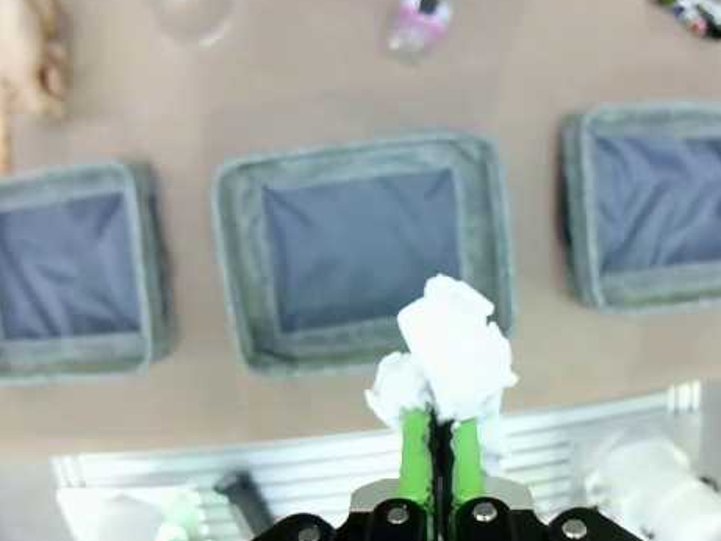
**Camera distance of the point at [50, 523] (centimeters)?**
162.4cm.

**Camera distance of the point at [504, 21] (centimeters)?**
59.8cm.

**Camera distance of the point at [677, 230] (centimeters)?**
62.3cm.

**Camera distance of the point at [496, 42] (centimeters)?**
60.1cm.

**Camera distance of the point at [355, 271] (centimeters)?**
62.8cm.

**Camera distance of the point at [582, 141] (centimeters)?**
54.7cm.

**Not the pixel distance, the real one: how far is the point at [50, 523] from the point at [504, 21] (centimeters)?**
195.1cm.

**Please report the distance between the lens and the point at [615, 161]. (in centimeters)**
61.3cm.

